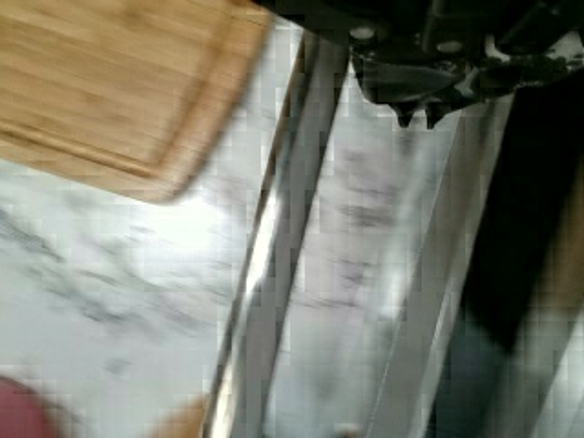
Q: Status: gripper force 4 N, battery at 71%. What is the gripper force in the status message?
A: The gripper force is 4 N.
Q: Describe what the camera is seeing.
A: The blurry view shows a white surface with grey marble veining and a wooden board at the upper left. Shiny metallic strips run diagonally through the middle, with a dark area on the right. Part of a black gripper reaches in from the top, and a bit of something reddish shows at the bottom left.
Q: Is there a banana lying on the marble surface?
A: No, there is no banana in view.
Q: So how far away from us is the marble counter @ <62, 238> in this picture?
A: 366 millimetres
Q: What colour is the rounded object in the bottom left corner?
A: Dark pinkish red
